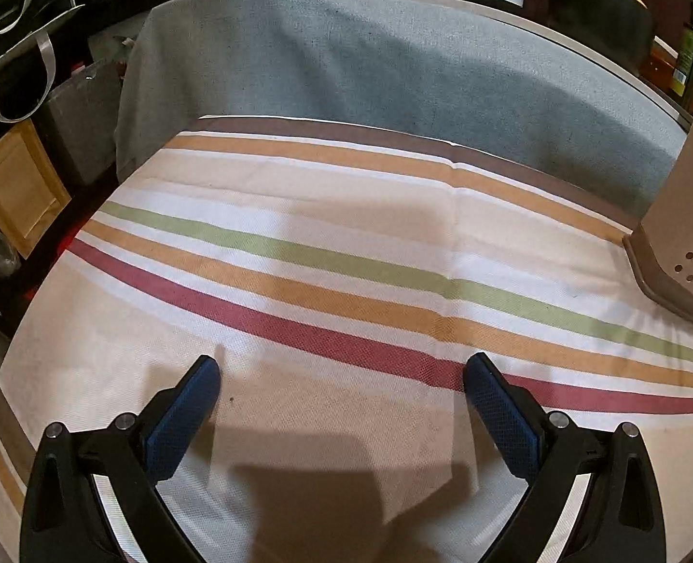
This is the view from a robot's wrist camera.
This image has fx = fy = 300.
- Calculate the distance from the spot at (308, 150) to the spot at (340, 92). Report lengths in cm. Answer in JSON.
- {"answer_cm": 17}
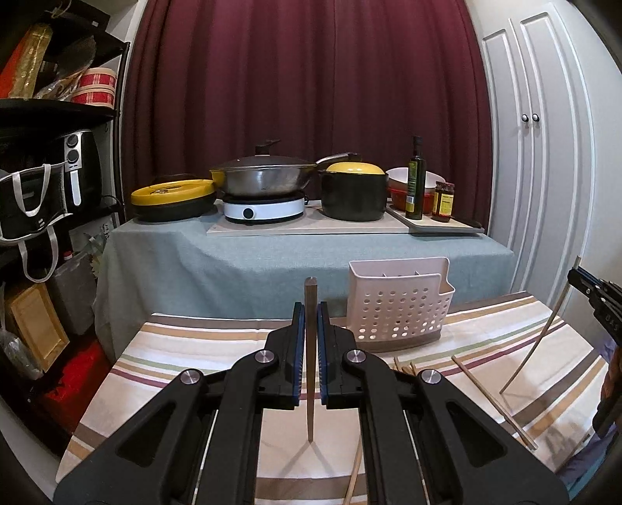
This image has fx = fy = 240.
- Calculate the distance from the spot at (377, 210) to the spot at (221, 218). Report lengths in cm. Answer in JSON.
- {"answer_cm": 50}
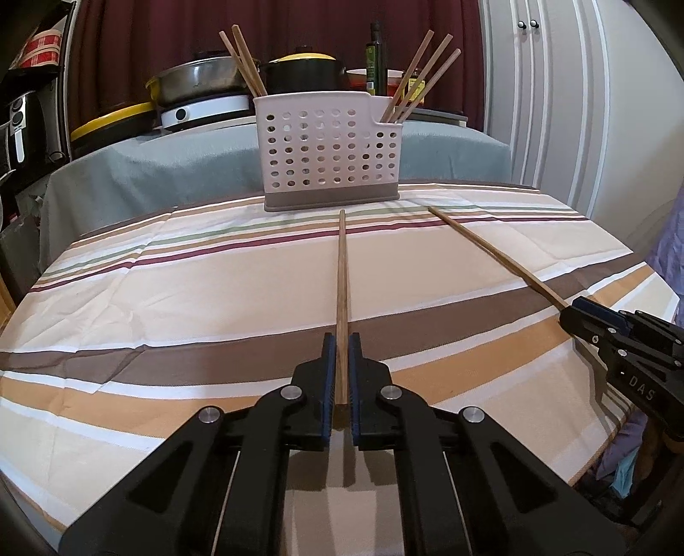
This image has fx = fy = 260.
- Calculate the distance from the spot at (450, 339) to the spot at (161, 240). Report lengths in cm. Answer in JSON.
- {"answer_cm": 33}
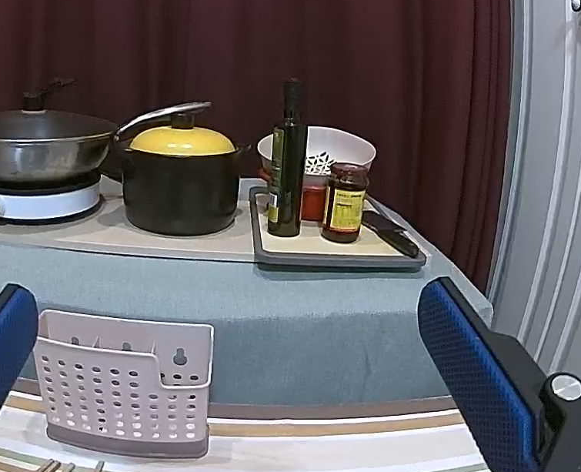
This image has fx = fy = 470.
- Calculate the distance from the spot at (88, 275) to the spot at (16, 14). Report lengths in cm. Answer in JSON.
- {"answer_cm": 78}
